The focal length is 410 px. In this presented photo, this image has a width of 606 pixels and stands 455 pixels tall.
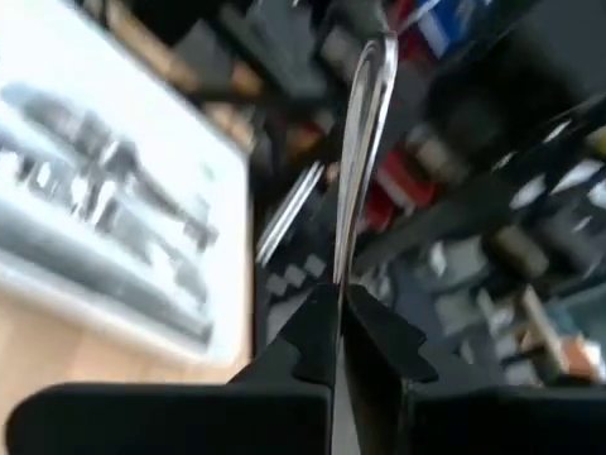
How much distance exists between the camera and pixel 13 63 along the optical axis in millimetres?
324

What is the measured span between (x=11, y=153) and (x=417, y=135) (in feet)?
0.958

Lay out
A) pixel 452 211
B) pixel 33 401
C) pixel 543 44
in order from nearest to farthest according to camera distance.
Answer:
pixel 33 401
pixel 543 44
pixel 452 211

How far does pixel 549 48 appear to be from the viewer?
6.46 inches

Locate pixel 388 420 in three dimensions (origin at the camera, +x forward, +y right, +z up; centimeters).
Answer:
(6.5, 1.3, -3.1)

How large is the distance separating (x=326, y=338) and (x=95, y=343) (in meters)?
0.301

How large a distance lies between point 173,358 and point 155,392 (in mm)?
354

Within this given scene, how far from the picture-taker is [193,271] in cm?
42.3

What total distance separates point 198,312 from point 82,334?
106mm

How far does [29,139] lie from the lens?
0.312m

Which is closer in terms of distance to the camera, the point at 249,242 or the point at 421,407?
the point at 421,407

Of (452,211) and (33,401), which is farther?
(452,211)

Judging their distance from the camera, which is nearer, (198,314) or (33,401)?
(33,401)

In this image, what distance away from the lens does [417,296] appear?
2.061 metres

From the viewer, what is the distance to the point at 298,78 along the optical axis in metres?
0.893

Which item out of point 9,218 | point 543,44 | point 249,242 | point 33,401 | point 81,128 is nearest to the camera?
point 33,401

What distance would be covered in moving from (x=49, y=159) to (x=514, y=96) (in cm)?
32.9

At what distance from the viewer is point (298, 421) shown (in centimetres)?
3.5

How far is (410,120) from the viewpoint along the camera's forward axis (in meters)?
0.214

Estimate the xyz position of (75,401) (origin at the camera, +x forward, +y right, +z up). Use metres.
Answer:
(0.035, -0.020, -0.015)

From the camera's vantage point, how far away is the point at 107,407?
3.5 centimetres

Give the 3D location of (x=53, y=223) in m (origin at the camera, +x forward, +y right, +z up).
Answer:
(0.295, -0.185, 0.003)

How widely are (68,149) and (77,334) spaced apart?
0.498ft
